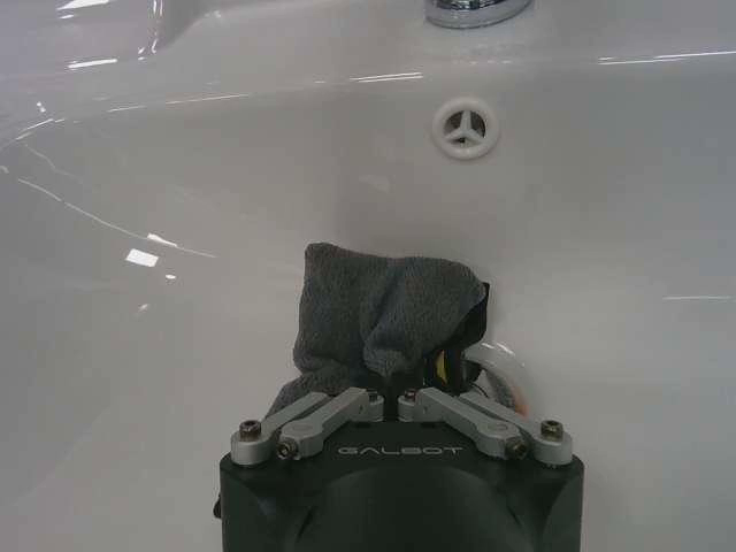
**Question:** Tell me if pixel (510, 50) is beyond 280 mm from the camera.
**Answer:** no

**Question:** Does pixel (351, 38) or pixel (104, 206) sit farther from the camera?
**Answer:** pixel (104, 206)

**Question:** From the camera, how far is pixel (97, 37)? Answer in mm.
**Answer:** ~265 mm

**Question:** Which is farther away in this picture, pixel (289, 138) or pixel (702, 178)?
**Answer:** pixel (289, 138)

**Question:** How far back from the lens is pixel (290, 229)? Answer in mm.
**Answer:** ~250 mm

